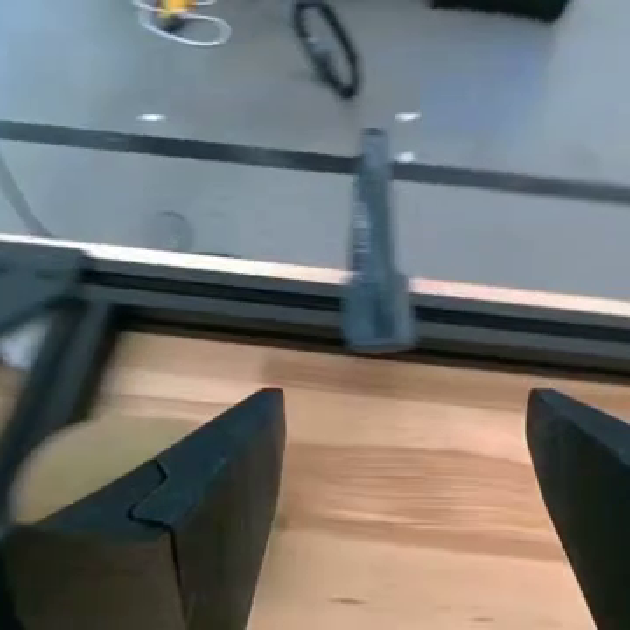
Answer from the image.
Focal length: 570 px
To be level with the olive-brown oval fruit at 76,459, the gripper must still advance 32 mm.
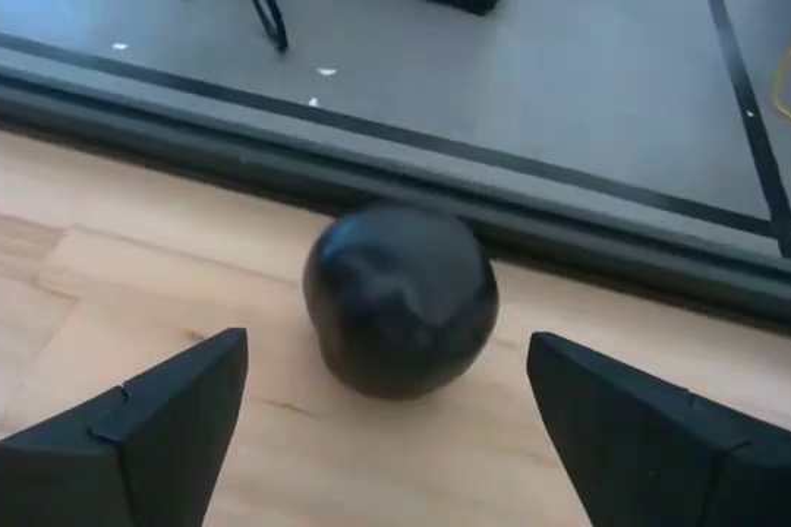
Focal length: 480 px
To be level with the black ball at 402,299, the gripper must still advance 15 mm.
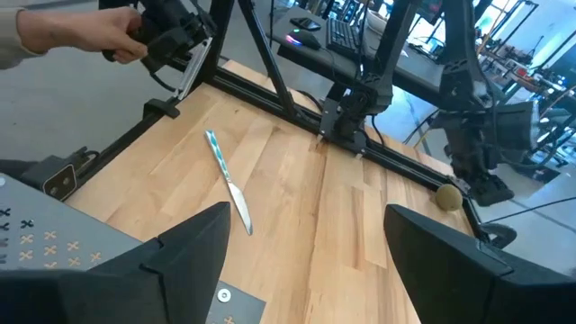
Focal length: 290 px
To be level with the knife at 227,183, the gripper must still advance 353 mm.
